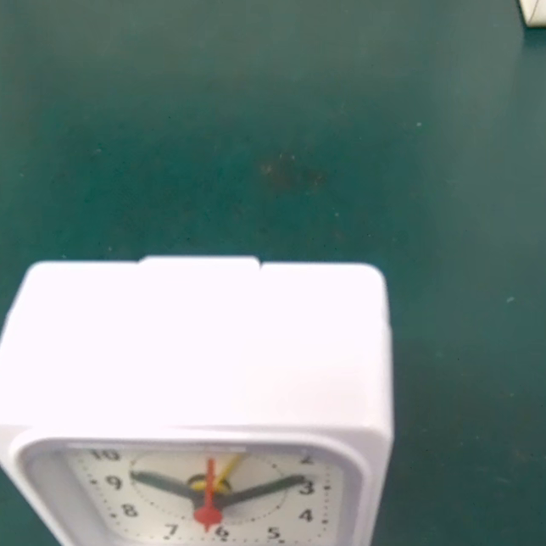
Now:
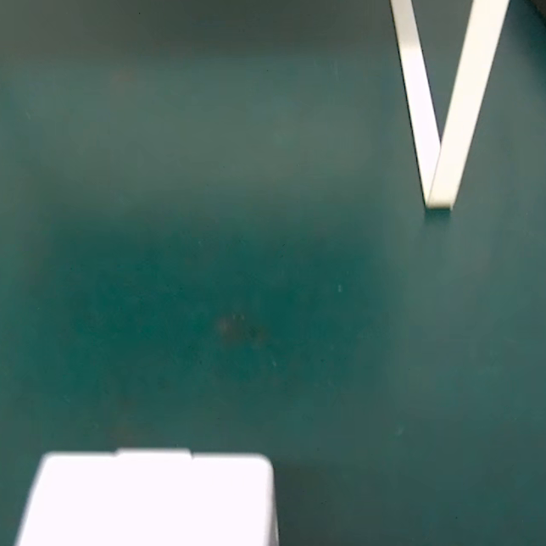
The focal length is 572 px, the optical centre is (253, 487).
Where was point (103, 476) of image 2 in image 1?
[119, 287]
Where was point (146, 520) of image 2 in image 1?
[190, 356]
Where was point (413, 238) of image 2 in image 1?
[511, 63]
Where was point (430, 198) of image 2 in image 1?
[532, 15]
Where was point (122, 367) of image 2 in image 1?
[136, 218]
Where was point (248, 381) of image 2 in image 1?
[304, 236]
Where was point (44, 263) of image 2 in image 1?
[33, 93]
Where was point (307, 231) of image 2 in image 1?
[373, 56]
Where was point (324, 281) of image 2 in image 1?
[398, 114]
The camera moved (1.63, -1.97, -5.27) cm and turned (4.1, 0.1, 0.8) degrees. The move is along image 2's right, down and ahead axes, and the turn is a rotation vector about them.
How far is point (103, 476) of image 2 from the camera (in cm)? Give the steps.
Match in image 1: (119, 287)
Lens distortion: small, but non-square pixels can throw off triangulation
Depth ≈ 14.6 cm
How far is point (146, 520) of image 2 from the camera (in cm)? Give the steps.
Match in image 1: (190, 356)
Lens distortion: small, but non-square pixels can throw off triangulation
Depth ≈ 14.0 cm
